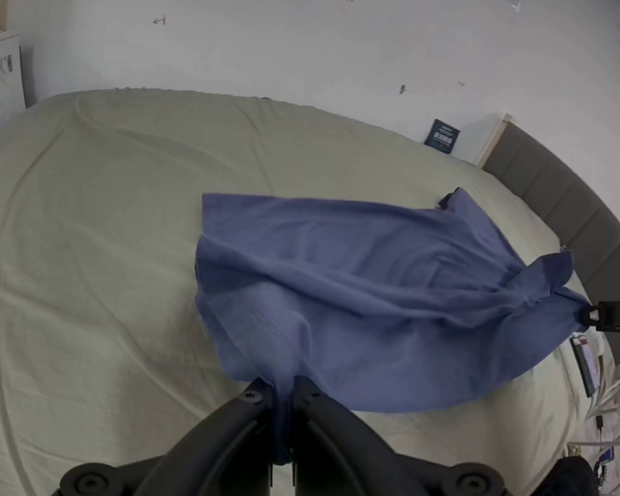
> Is it the spot at (x=56, y=309) or the spot at (x=222, y=151) that's closer to the camera? Use a full sentence.
Between the spot at (x=56, y=309) and the spot at (x=222, y=151), the one more in the foreground is the spot at (x=56, y=309).
> hey which is further back, the spot at (x=395, y=125) or the spot at (x=76, y=221)
Use a full sentence.
Between the spot at (x=395, y=125) and the spot at (x=76, y=221), the object deeper in the scene is the spot at (x=395, y=125).
> Depth estimate for the spot at (x=183, y=210), please. [inches] Roughly is fine. Use a full sentence.
Seen from the camera, the spot at (x=183, y=210) lies at a depth of 12 inches.
> In this picture, how far from the camera is the spot at (x=186, y=192) in inches? Roughly is fine. Use a full sentence.
The camera sees the spot at (x=186, y=192) at a depth of 13 inches.
> Judging from the image, how far is the spot at (x=222, y=151) from the spot at (x=76, y=221) in inches? Roughly is fine. Use a full sentence.
In the real scene, the spot at (x=222, y=151) and the spot at (x=76, y=221) are separated by 11 inches, point to point.
> Guess how far the spot at (x=351, y=179) is from the lens. [inches] Roughly is fine. Use a full sentence.
In camera coordinates, the spot at (x=351, y=179) has a depth of 19 inches.
